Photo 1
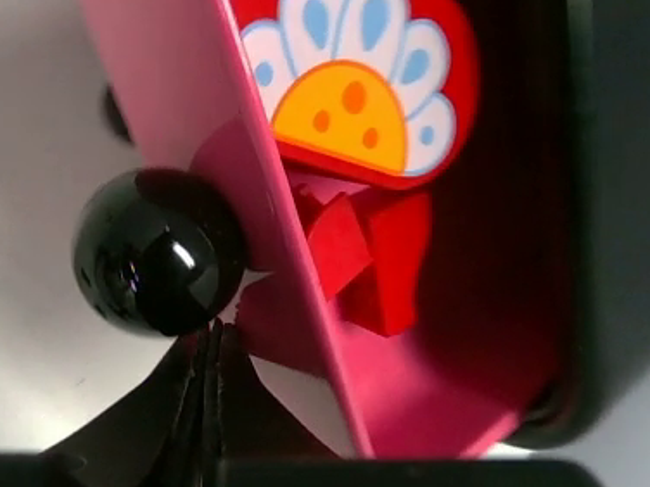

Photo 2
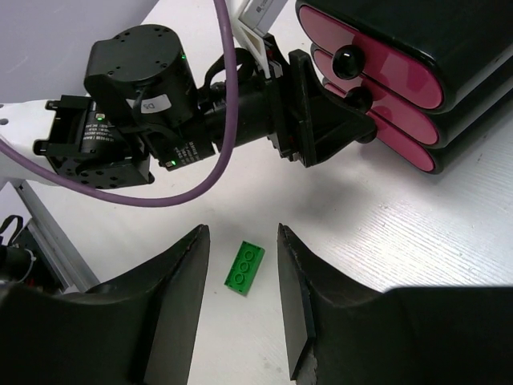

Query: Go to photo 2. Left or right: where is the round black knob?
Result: right
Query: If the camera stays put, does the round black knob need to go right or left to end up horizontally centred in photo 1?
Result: right
